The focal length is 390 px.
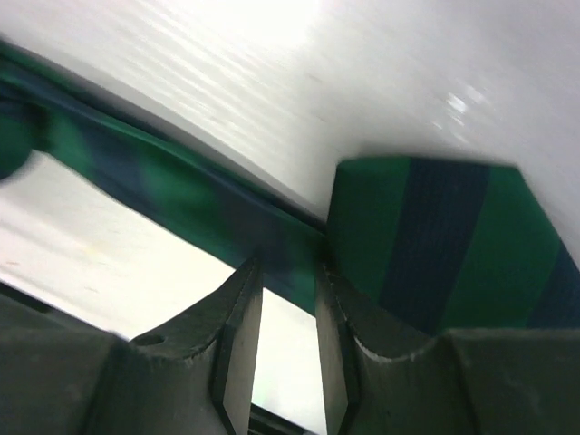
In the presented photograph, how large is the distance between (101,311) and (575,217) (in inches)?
10.08

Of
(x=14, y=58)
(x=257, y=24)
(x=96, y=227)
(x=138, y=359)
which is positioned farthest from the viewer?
(x=96, y=227)

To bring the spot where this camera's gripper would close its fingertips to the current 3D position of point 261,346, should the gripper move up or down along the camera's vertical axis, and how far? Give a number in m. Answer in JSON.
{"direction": "down", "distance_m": 0.057}

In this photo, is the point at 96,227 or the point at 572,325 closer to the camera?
the point at 572,325

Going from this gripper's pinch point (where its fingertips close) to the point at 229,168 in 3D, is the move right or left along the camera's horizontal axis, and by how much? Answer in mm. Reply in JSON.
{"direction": "left", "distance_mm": 19}

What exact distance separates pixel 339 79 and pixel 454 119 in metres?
0.031

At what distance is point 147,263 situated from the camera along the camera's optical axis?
195 millimetres

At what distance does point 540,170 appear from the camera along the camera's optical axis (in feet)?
0.342

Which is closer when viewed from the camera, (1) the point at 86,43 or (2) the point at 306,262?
(1) the point at 86,43

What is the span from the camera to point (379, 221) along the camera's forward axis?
0.120 metres

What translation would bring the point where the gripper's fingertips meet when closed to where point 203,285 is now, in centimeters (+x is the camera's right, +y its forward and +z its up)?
(-4.2, 4.6, -1.5)

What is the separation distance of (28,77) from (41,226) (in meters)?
0.098

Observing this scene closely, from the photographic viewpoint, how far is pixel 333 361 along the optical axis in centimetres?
8.3

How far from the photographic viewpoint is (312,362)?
0.743 feet

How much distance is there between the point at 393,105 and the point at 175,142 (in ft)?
0.234

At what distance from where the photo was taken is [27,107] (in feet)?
0.418

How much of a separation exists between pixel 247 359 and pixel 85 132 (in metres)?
0.089

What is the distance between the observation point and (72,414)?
3.0 cm

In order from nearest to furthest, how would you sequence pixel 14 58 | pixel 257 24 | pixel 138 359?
1. pixel 138 359
2. pixel 257 24
3. pixel 14 58

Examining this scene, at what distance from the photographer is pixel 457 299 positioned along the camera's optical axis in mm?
133

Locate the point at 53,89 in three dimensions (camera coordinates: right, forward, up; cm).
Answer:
(-7.5, 12.3, 4.0)

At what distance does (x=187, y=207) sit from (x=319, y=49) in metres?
0.072

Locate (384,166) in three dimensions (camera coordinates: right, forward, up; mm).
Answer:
(27, 111, 14)

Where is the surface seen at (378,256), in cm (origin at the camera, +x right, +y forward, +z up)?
(2.9, 12.7, -1.3)

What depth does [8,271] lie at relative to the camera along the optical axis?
248 millimetres

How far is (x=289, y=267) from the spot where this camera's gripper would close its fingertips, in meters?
0.002

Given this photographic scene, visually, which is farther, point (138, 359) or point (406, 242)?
point (406, 242)
